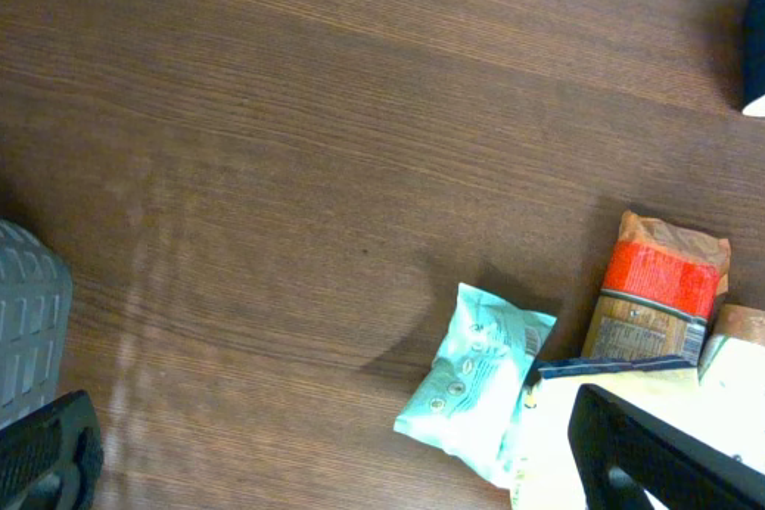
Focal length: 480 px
**What offset, measured in the gripper's frame, separates the fingertips from the pale green plastic packet at (456, 416)?**
Right by 0.082m, down by 0.181m and forward by 0.176m

